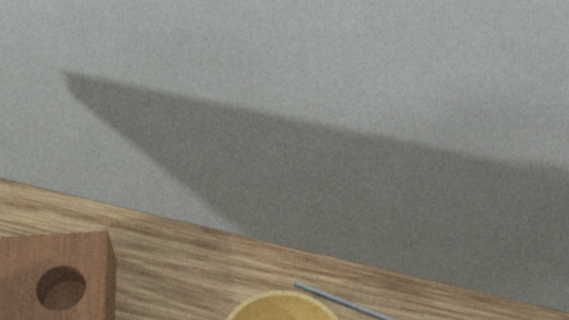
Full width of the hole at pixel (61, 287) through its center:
25 millimetres
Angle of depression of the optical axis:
55 degrees
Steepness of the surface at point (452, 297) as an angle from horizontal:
0 degrees
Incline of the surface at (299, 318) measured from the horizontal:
65 degrees
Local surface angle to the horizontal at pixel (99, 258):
0 degrees
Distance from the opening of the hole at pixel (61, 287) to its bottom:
18 millimetres
